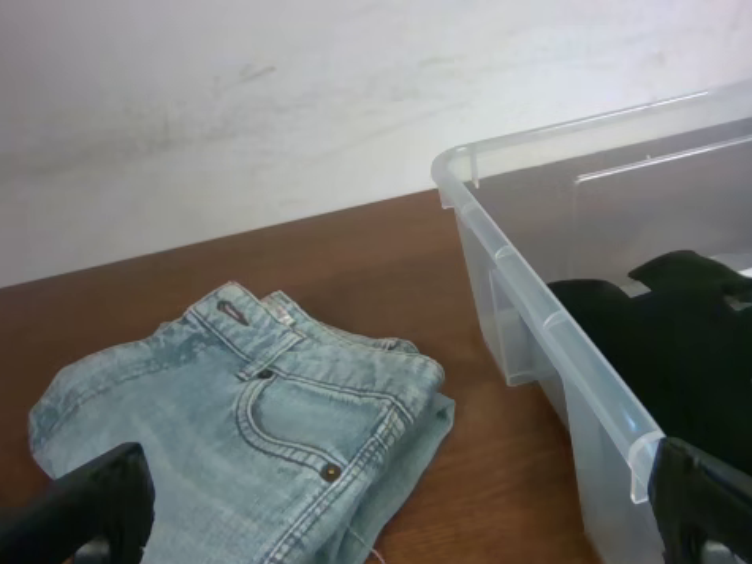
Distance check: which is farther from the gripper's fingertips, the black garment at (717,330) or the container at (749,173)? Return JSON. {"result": "container"}
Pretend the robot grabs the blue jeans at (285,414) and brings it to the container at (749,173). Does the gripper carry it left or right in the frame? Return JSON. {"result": "right"}
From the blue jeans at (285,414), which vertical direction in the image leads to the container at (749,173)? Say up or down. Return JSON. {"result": "up"}
